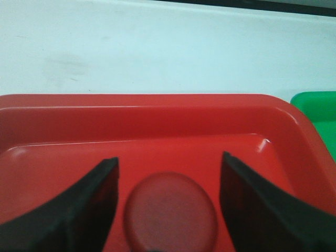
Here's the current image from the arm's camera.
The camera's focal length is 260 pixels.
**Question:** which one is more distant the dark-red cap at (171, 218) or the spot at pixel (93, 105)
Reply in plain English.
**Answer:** Of the dark-red cap at (171, 218) and the spot at pixel (93, 105), the one farther from the camera is the spot at pixel (93, 105).

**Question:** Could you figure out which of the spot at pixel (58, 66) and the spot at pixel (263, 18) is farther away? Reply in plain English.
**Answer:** When the spot at pixel (58, 66) and the spot at pixel (263, 18) are compared by camera distance, the farther is the spot at pixel (263, 18).

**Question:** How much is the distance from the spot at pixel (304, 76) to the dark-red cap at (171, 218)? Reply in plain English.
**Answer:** distance from the spot at pixel (304, 76) to the dark-red cap at (171, 218) is roughly 27.4 cm

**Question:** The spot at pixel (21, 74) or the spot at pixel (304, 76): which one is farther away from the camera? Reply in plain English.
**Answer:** Measured from the camera, the farther of the spot at pixel (21, 74) and the spot at pixel (304, 76) is the spot at pixel (304, 76).

